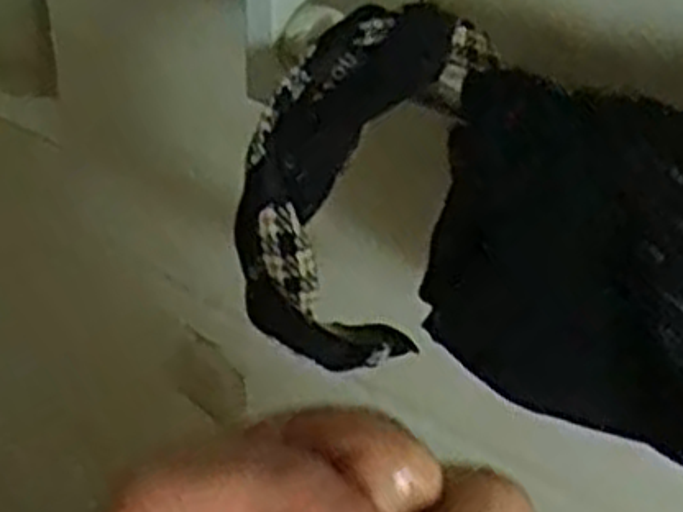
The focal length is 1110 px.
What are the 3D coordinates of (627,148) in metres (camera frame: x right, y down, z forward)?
(0.090, -0.034, 0.361)

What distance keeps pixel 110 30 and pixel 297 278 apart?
15.62 inches

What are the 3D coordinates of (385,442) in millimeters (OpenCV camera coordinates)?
(10, 42, 255)

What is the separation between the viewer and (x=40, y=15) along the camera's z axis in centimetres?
71.2

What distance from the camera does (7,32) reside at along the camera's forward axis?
735mm

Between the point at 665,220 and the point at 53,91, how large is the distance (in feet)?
1.756

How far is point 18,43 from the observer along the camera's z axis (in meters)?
0.737

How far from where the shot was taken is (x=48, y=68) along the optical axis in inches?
29.94

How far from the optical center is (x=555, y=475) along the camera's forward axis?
0.615m

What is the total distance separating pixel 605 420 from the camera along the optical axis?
0.387 m

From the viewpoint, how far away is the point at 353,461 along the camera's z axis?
0.808 ft

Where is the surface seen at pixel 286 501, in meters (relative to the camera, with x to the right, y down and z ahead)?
(-0.011, 0.050, 0.230)

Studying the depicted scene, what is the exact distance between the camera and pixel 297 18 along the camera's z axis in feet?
1.379

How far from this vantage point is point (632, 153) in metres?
0.360
